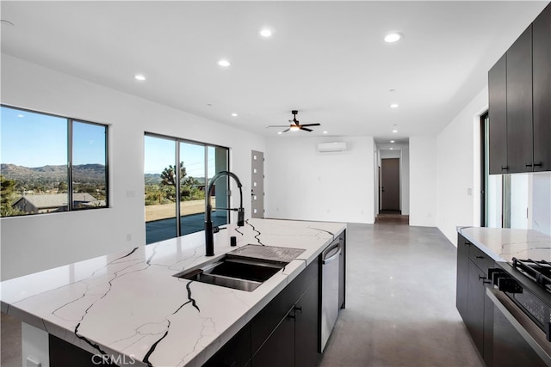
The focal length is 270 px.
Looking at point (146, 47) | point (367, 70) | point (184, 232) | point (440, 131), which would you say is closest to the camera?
point (146, 47)

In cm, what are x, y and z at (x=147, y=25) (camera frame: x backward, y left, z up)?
(-240, 112, 139)

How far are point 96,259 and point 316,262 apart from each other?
1324mm

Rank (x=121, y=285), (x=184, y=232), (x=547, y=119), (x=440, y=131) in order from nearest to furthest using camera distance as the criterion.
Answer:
(x=121, y=285)
(x=547, y=119)
(x=184, y=232)
(x=440, y=131)

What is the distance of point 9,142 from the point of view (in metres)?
3.26

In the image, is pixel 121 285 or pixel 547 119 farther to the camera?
pixel 547 119

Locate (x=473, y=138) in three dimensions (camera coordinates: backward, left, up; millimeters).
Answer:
(-4297, -3108, 701)

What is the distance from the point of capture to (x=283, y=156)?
9.12 m

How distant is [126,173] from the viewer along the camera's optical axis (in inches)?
175

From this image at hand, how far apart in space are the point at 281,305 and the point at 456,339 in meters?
1.98

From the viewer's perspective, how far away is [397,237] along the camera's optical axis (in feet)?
20.8

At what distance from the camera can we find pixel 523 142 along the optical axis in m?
1.96

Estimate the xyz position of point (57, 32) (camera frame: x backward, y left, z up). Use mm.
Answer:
(-2549, 2027, 1407)

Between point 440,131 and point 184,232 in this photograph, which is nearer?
point 184,232

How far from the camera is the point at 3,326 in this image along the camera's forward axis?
2557mm

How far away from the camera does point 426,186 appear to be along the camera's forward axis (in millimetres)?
8086

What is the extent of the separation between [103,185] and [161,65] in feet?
7.06

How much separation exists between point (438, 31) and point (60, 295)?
3.18 metres

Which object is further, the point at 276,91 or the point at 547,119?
the point at 276,91

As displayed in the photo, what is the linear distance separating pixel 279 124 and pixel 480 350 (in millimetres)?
5659

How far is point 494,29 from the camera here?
93.2 inches

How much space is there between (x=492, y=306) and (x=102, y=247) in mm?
4568

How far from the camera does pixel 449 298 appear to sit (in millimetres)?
3096
